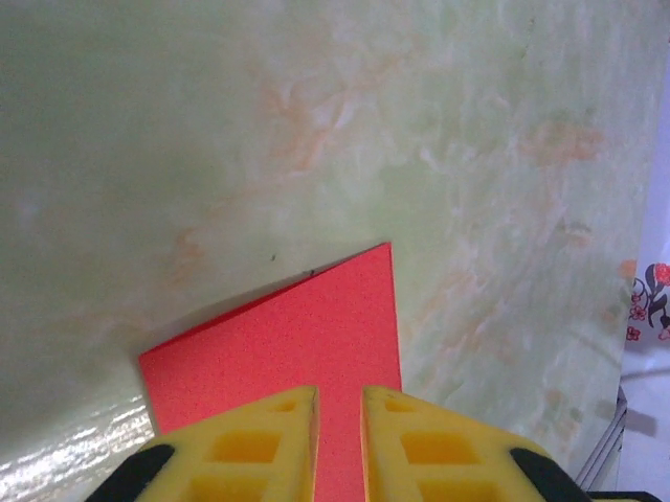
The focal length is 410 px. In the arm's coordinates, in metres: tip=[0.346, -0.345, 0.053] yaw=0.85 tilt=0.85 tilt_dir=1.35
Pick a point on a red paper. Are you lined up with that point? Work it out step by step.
Red paper: at (305, 346)
Where the gripper would land, going straight down: (247, 336)
Offset right in the image: about 0.022 m
Offset up in the image: about -0.009 m
Image right, in the arm's axes = (cos(yaw), sin(yaw)) = (cos(0.85), sin(0.85)) = (0.660, 0.751)
Image up, in the arm's axes = (-sin(yaw), cos(yaw)) = (-0.751, 0.660)
Move = offset right * image right + offset up * image up = 0.022 * (0.660, 0.751) + (-0.009) * (-0.751, 0.660) = (0.021, 0.011) m
Goal = tip + move = (0.346, -0.345) + (0.021, 0.011) = (0.367, -0.334) m
Distance to move = sqrt(0.021^2 + 0.011^2) = 0.024 m
Lined up (within 0.02 m)? 0.024 >= 0.02, so no
